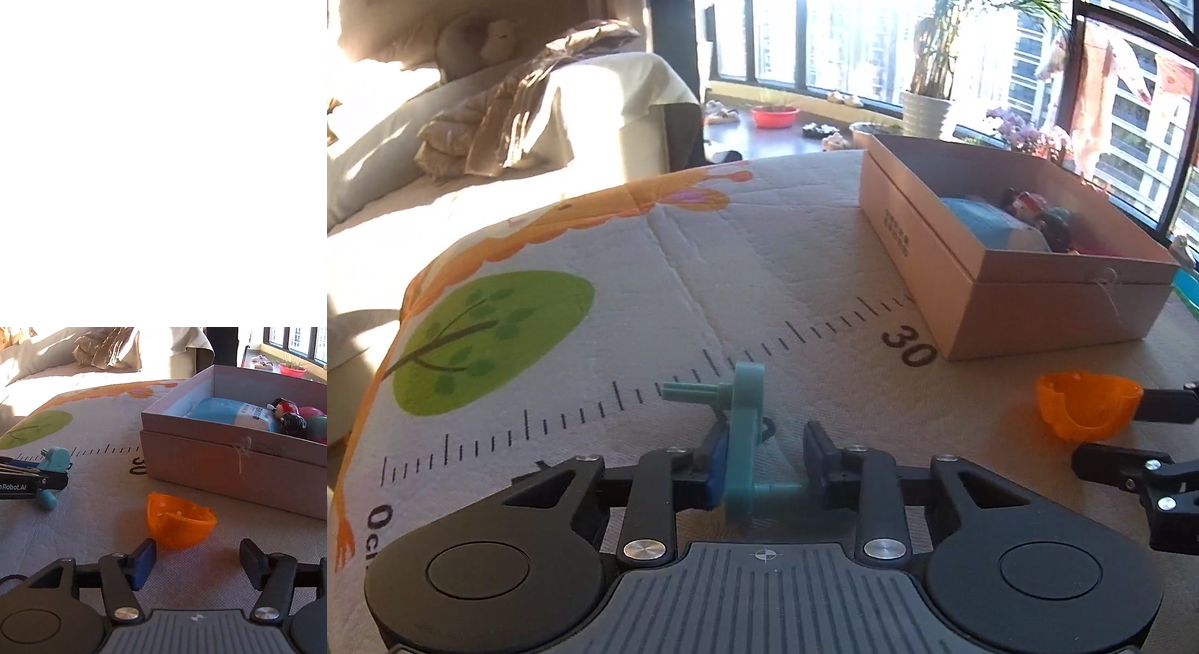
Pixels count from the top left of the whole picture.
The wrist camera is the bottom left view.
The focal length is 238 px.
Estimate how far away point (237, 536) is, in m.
0.18
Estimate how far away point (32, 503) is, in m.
0.21
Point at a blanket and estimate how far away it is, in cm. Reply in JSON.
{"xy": [136, 346], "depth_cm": 80.8}
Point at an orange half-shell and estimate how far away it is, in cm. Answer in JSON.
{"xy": [179, 519], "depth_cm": 13.2}
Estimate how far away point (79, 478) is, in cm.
23.5
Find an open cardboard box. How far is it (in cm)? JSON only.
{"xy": [257, 470], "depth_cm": 17.8}
